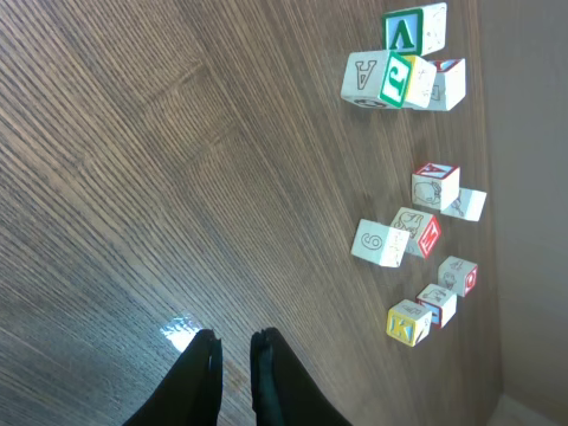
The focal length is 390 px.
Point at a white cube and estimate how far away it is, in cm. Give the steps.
Location: (380, 240)
Edges: (356, 237), (403, 251)
Span in the image = sqrt((403 - 356)**2 + (251 - 237)**2) = 49 px
Physical span ~ 3.7 cm
Distance from the camera = focal length * physical span / span in the image = 390 * 3.7 / 49 = 29.4 cm
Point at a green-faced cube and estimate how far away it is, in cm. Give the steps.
Location: (378, 70)
Edges: (344, 79), (408, 79)
Span in the image = 408 - 344 = 64 px
Physical span ~ 4.1 cm
Distance from the camera = focal length * physical span / span in the image = 390 * 4.1 / 64 = 25.0 cm
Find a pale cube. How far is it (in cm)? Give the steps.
Location: (436, 297)
Edges: (423, 289), (451, 317)
Span in the image = sqrt((451 - 423)**2 + (317 - 289)**2) = 40 px
Physical span ~ 4.0 cm
Distance from the camera = focal length * physical span / span in the image = 390 * 4.0 / 40 = 39.0 cm
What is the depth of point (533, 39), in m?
0.34
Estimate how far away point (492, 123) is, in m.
0.42
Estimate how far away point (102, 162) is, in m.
0.17
